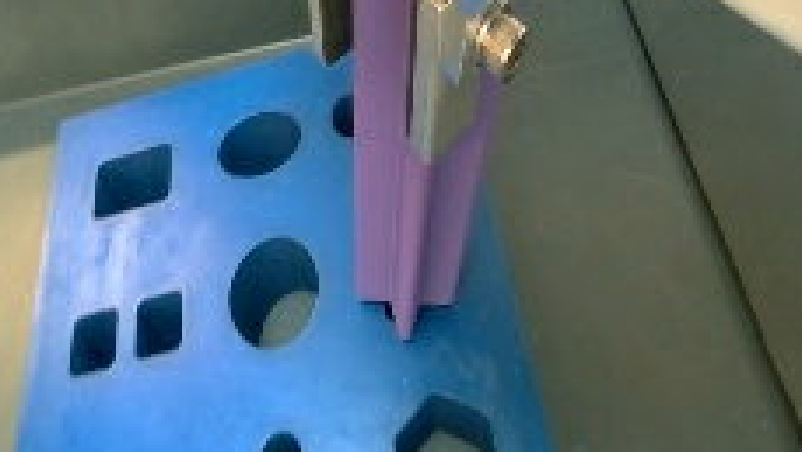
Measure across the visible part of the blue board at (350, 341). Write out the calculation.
True size ≈ 23.1 cm
Endpoints: (33, 341), (523, 341)
Size in the image = 523 - 33 = 490 px
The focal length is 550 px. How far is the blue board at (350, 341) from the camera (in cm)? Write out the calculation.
Depth = focal length × true size / size in the image = 550 × 23.1 / 490 = 25.9 cm
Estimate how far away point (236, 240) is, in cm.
27.2
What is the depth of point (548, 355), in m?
0.279
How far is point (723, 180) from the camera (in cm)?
29.0
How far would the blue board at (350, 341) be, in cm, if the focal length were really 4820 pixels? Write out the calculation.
Depth = focal length × true size / size in the image = 4820 × 23.1 / 490 = 227.2 cm
